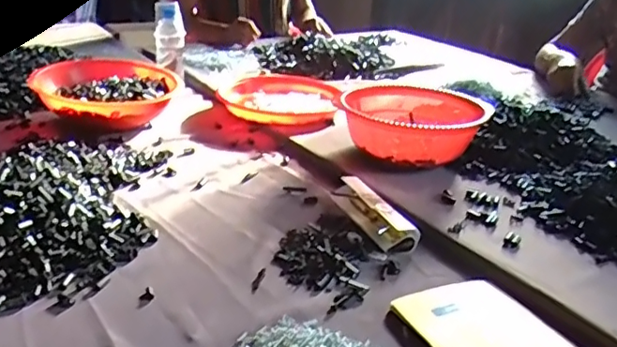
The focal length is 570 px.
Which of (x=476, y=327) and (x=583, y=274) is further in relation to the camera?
(x=583, y=274)

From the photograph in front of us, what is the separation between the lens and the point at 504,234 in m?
0.723

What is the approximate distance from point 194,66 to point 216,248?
0.880 meters

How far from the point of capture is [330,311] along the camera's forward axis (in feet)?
1.928

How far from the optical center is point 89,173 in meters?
0.820

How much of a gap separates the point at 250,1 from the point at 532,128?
1.194 m

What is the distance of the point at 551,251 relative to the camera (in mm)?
702

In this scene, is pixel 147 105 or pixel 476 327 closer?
pixel 476 327

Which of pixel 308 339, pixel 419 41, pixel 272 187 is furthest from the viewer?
pixel 419 41

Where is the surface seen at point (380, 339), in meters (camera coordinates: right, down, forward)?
(0.071, 0.164, 0.561)

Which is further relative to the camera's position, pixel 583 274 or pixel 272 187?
pixel 272 187

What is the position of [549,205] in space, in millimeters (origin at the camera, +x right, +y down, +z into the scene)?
(331, 44, 782)

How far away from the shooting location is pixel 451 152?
86.3 cm

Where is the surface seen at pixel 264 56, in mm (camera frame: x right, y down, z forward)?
(-117, -313, 1529)

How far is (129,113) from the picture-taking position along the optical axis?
984 millimetres

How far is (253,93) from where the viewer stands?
1.244 meters

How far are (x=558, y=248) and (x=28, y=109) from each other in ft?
3.153

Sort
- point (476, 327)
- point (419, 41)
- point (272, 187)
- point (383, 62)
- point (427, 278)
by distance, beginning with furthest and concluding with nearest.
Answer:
1. point (419, 41)
2. point (383, 62)
3. point (272, 187)
4. point (427, 278)
5. point (476, 327)

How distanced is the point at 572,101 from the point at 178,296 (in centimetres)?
113.3

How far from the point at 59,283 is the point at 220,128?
1.726 feet

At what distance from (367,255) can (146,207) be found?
307 mm

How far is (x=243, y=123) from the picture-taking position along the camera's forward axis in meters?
1.090

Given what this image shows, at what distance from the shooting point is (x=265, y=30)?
77.15 inches
